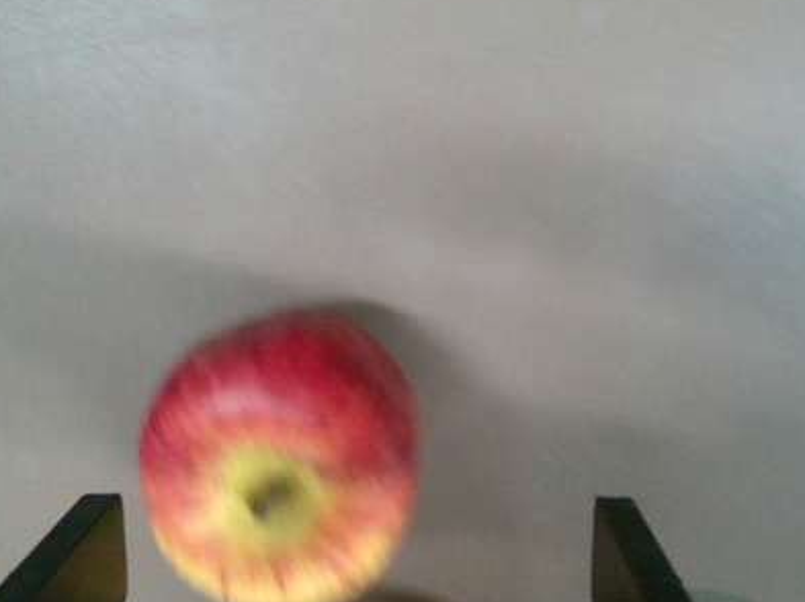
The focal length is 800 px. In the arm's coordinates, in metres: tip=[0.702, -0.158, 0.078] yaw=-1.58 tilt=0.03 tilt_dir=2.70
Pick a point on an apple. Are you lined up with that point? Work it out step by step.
Apple: pixel (281, 431)
Where the gripper would land: (364, 502)
Offset right in the picture ≈ -0.018 m
Offset up in the picture ≈ 0.017 m
Picture right, in the arm's axes = (cos(yaw), sin(yaw)) = (cos(-1.58), sin(-1.58)) = (-0.009, -1.000)
Picture up, in the arm's axes = (-sin(yaw), cos(yaw)) = (1.000, -0.009)
Move = offset right × picture right + offset up × picture up = -0.018 × (-0.009, -1.000) + 0.017 × (1.000, -0.009) = (0.017, 0.018) m
Target = tip + move = (0.702, -0.158) + (0.017, 0.018) = (0.719, -0.140) m
Length of the move = √(0.017² + 0.018²) = 0.025 m
Lined up (within 0.02 m)? 0.025 ≥ 0.02, so no
